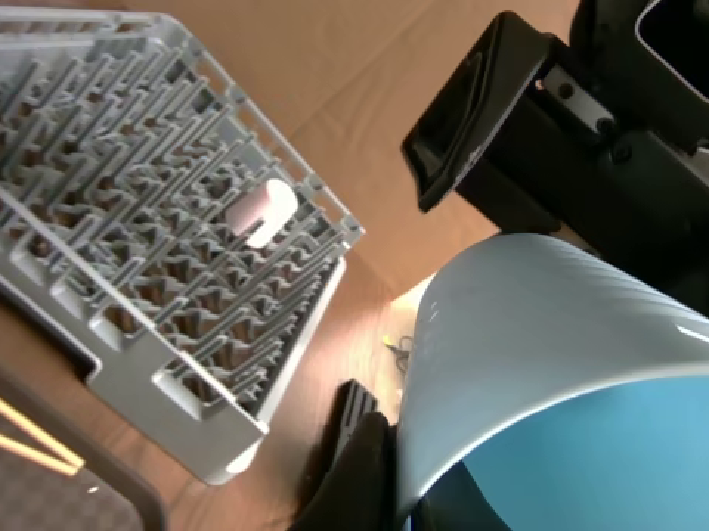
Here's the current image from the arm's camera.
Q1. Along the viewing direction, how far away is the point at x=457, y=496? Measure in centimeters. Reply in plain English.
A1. Measured from the camera, the point at x=457, y=496 is 6.0 cm away.

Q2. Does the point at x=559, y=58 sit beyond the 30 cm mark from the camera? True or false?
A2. false

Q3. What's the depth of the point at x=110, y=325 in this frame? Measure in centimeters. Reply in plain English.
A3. The distance from the camera to the point at x=110, y=325 comes out to 43.7 cm.

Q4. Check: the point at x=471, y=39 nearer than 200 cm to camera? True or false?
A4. true

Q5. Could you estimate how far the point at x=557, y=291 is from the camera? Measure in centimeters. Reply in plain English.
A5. The z-distance from the camera to the point at x=557, y=291 is 8.0 cm.

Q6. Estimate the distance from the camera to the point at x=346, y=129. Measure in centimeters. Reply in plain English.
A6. The distance between the lens and the point at x=346, y=129 is 91.3 cm.

